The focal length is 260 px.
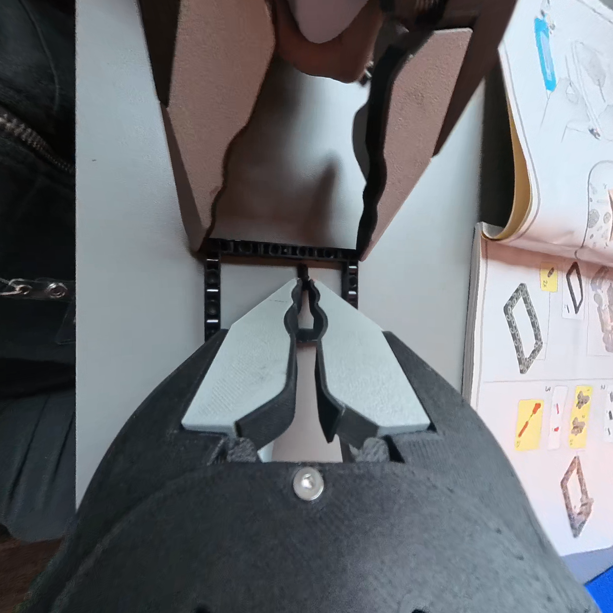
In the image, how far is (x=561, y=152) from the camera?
0.587 ft

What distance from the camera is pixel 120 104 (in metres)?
0.13

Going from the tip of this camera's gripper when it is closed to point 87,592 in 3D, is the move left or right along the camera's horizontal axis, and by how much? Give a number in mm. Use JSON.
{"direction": "left", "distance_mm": 31}

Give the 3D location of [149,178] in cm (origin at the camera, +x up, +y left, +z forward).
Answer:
(6.4, 7.9, 13.0)

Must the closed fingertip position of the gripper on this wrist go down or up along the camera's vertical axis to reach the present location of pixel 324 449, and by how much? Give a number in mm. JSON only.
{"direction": "down", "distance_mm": 103}

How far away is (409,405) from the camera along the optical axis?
6.9cm

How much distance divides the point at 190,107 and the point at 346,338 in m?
0.09

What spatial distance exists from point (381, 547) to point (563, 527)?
31.8 centimetres

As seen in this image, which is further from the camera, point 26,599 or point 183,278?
point 183,278

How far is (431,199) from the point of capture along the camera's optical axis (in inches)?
7.21

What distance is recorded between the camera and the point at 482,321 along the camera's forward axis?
192 mm

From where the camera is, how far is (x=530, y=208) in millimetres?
160

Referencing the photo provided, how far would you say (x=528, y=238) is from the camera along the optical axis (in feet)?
0.57

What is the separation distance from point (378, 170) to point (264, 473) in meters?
0.12

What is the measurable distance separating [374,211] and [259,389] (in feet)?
0.33

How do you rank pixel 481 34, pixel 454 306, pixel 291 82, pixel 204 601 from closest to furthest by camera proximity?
1. pixel 204 601
2. pixel 481 34
3. pixel 291 82
4. pixel 454 306

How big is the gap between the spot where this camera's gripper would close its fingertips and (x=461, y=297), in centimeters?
12.4

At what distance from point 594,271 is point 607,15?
0.24 metres

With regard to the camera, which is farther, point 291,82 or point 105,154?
point 291,82

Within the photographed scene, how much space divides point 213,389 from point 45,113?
15.2cm

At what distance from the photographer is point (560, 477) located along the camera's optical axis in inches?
8.74

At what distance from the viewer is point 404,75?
0.09m

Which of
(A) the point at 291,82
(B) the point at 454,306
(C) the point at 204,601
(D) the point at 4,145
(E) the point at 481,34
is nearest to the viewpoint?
(C) the point at 204,601

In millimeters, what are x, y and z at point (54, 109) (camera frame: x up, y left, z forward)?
(92, 118, 120)

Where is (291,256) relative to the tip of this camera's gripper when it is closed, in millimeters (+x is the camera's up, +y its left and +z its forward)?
(15, 8, -6)

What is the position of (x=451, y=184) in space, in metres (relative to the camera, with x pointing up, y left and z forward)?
(0.089, -0.106, 0.188)

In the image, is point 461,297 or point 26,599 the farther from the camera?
point 461,297
